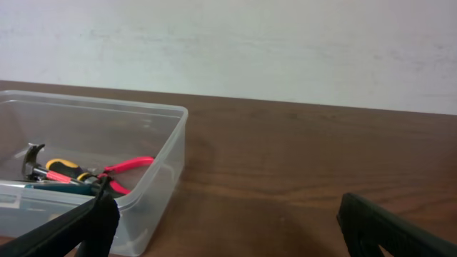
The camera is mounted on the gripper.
Prompt: how much further does the gripper need to advance to be level with the box located at (x=97, y=132)
Response: Approximately 10.2 inches.

Prompt: Does the box located at (x=97, y=132) appear on the left or right relative to the tool tip?
Response: Left.

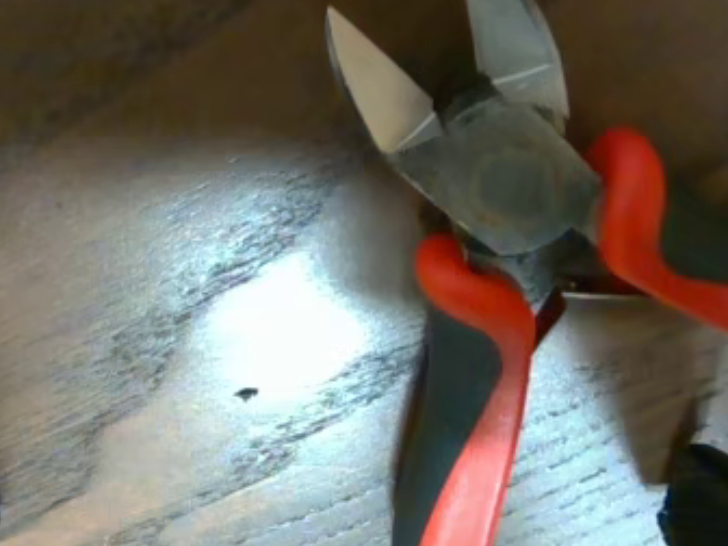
Prompt: Does the pliers located at (x=529, y=196) appear on the left or right relative to the tool tip?
Response: Right.

